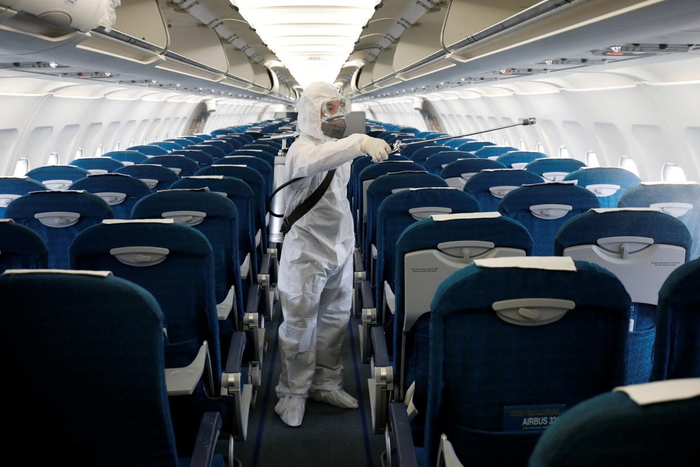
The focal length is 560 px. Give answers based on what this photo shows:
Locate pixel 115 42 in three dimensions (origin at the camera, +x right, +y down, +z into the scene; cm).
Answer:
(-222, -181, 527)

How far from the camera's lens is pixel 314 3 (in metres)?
7.82

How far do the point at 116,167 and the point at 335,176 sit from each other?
5743 millimetres

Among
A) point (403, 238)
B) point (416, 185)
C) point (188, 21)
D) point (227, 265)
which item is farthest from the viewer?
point (188, 21)

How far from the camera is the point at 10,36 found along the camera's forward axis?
3.28 meters

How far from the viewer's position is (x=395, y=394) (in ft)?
10.2

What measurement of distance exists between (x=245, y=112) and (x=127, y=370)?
1714 inches

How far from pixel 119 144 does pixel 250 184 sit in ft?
42.5

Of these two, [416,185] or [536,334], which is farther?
[416,185]

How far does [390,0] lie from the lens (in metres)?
7.34

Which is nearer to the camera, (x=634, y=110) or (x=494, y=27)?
(x=494, y=27)

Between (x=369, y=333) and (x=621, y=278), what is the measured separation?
6.48 feet

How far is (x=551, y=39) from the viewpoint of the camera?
14.8 feet

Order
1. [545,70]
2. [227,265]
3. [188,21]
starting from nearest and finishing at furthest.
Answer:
[227,265] < [545,70] < [188,21]

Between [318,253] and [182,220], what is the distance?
0.95m

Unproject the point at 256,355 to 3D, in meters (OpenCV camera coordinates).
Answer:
(-0.69, 0.90, 4.10)

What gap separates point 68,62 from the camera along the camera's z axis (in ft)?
17.4

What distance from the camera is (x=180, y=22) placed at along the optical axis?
9555mm

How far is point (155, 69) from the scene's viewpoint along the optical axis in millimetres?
7574

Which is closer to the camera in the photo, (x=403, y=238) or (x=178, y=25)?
(x=403, y=238)

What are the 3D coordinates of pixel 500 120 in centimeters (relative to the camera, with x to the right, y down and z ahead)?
(465, -348, 1722)

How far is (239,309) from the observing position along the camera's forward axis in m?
4.01

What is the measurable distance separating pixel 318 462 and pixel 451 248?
1685 millimetres
